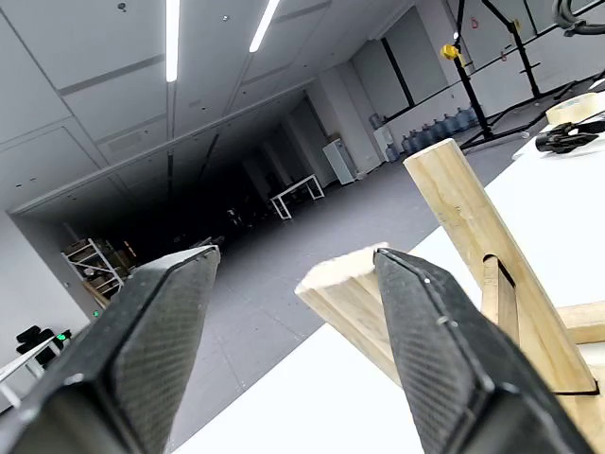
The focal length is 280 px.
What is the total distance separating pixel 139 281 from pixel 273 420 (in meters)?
0.392

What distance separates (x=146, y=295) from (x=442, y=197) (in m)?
0.218

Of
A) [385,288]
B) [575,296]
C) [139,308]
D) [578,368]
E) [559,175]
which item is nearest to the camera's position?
[139,308]

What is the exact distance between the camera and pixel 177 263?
0.249 feet

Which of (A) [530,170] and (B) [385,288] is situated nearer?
(B) [385,288]

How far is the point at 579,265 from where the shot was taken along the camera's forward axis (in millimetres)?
358

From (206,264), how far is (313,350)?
429 millimetres

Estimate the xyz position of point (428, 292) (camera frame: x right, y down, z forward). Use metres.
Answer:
(0.028, 0.011, 0.063)

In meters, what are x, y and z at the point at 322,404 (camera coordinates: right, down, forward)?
(0.025, 0.208, 0.368)

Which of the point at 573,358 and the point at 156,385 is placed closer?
the point at 156,385

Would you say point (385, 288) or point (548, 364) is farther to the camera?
point (548, 364)

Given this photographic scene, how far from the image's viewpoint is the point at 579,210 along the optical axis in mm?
456

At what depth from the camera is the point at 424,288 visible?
0.065m

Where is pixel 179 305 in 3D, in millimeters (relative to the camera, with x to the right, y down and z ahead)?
(-32, 16, 74)

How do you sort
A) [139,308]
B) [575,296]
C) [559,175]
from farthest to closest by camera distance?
[559,175]
[575,296]
[139,308]

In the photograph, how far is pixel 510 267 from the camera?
0.704 feet

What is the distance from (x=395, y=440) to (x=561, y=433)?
30.1 centimetres

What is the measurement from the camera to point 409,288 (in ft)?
0.234

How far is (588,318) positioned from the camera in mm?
264

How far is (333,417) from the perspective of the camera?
0.341m

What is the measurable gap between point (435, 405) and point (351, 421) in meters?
0.318

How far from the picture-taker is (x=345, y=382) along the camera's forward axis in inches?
14.96

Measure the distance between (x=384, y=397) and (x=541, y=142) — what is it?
0.760 m
